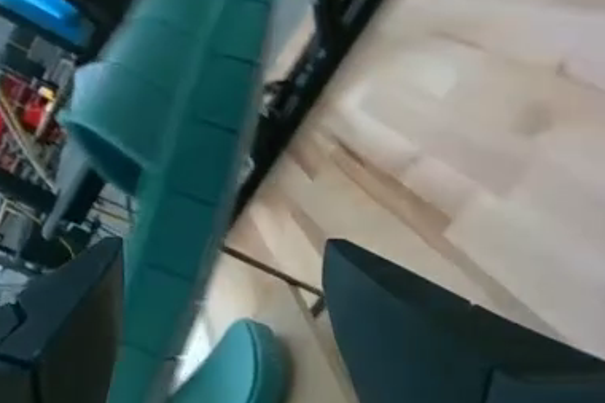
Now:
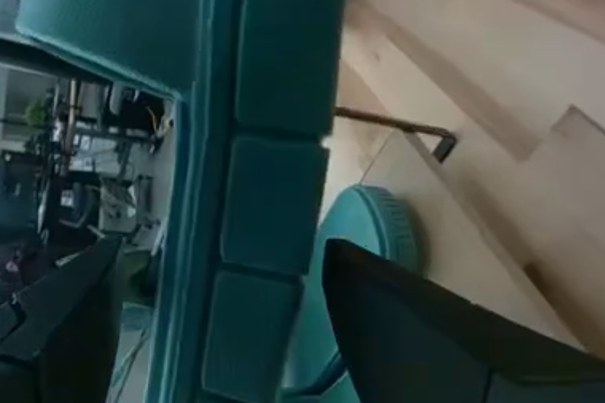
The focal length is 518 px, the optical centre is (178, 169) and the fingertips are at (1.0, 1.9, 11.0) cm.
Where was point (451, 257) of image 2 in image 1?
[309, 386]
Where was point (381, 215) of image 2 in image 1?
[259, 343]
